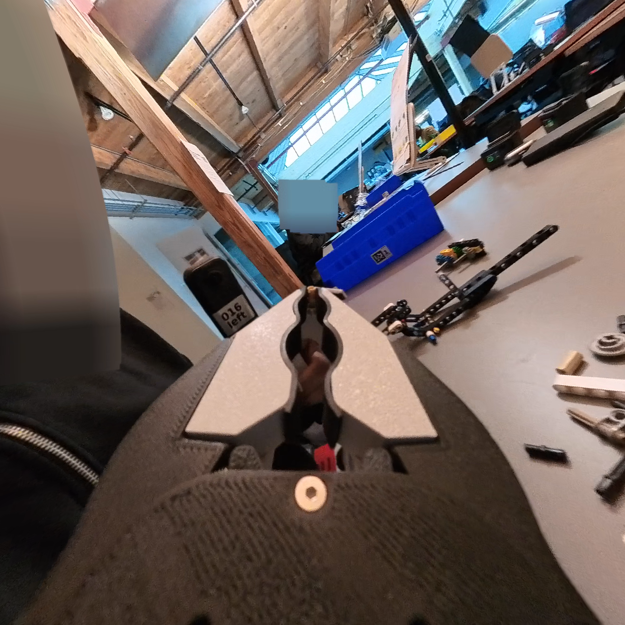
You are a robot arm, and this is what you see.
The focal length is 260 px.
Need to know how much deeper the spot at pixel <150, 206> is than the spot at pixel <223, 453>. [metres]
Looks like 4.363 meters.
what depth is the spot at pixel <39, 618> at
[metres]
Close to 0.039 meters.
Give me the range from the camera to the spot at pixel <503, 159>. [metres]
0.629 meters, roughly.
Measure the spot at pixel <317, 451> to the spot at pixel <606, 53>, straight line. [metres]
Around 2.897 meters.
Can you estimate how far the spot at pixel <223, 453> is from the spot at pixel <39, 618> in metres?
It comes to 0.032 meters.
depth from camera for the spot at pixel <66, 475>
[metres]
It's about 0.165 meters away.
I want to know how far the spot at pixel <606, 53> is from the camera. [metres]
Roughly 1.643 meters.
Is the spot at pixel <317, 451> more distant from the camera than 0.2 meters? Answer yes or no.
Yes.
